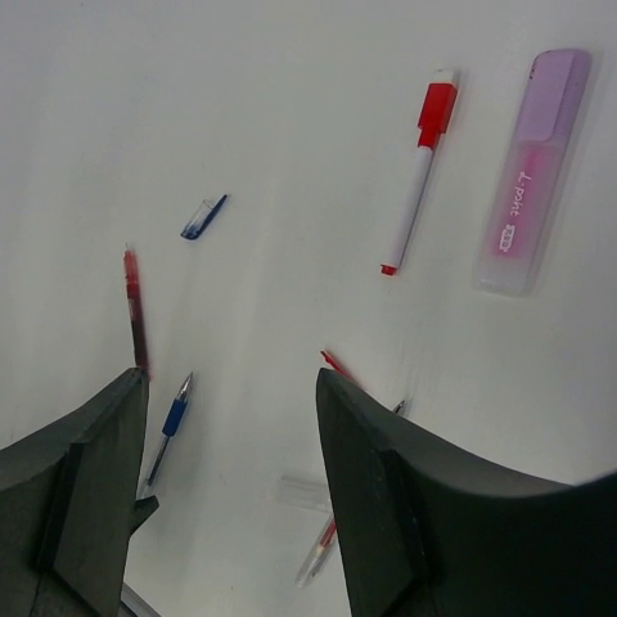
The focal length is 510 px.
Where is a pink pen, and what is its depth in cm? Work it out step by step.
Pixel: (508, 262)
Endpoints: (500, 292), (565, 49)
Apparent span = √((565 − 500)² + (292 − 49)²) = 252 px
Actual span ≈ 11.7 cm
Distance from the camera = focal length × actual span / apparent span = 510 × 11.7 / 252 = 23.7 cm
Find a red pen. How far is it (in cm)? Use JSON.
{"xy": [131, 264], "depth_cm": 43.6}
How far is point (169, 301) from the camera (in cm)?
40.7
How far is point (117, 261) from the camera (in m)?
0.453
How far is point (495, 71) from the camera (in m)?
0.259
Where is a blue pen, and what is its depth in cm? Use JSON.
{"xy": [183, 399], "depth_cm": 38.6}
